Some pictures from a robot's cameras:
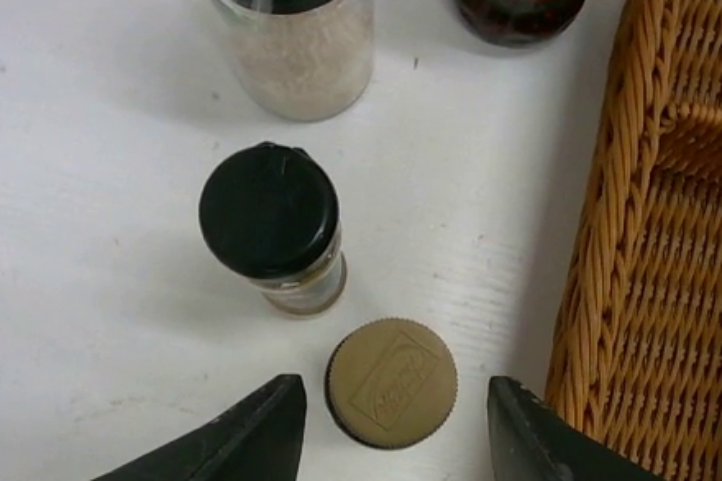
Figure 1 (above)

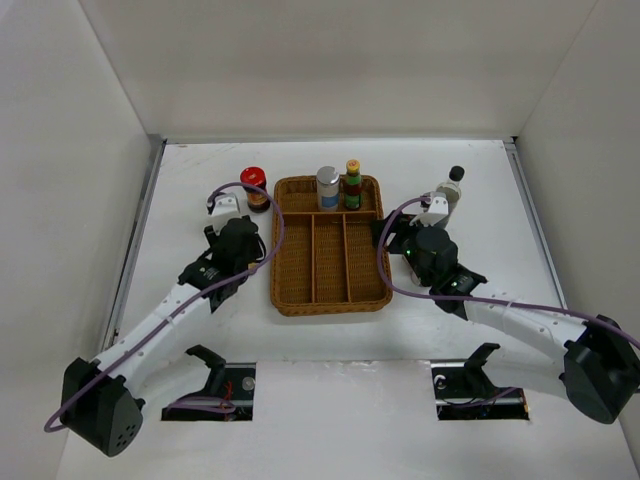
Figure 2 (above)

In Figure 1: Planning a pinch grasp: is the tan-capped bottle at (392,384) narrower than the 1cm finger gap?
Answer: no
